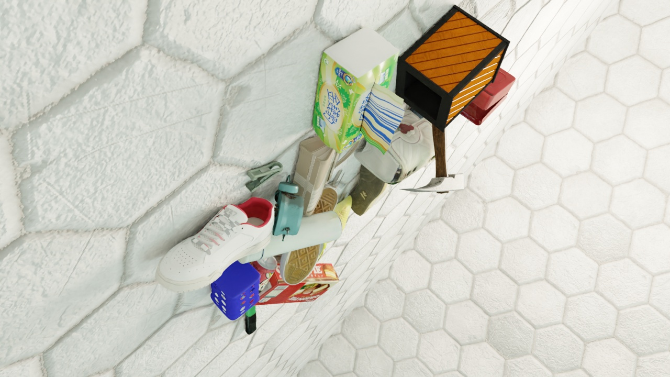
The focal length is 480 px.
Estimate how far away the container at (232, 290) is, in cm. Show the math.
Edge pixels: (257, 271), (219, 310)
Real size across the view ≈ 11.5 cm
Size in pixels = √((257 − 219)² + (310 − 271)²) = 54 px
Distance from the camera = focal length × real size / size in pixels = 480 × 11.5 / 54 = 102.2 cm
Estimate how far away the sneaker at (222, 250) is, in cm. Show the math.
Edge pixels: (157, 282), (273, 206)
Real size across the view ≈ 23.0 cm
Size in pixels = √((273 − 157)² + (282 − 206)²) = 139 px
Distance from the camera = focal length × real size / size in pixels = 480 × 23.0 / 139 = 79.4 cm
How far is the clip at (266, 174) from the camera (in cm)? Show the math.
Edge pixels: (245, 186), (279, 162)
Real size across the view ≈ 7.2 cm
Size in pixels = √((279 − 245)² + (186 − 162)²) = 42 px
Distance from the camera = focal length × real size / size in pixels = 480 × 7.2 / 42 = 82.3 cm
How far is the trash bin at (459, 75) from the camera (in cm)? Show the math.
Edge pixels: (488, 27), (409, 106)
Real size across the view ≈ 23.3 cm
Size in pixels = √((488 − 409)² + (106 − 27)²) = 112 px
Distance from the camera = focal length × real size / size in pixels = 480 × 23.3 / 112 = 99.9 cm
